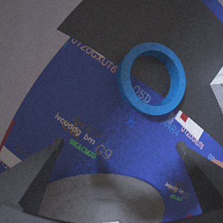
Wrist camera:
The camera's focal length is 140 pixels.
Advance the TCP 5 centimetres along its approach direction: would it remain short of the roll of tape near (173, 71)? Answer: yes
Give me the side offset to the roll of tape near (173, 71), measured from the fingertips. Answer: right: 3.2 inches
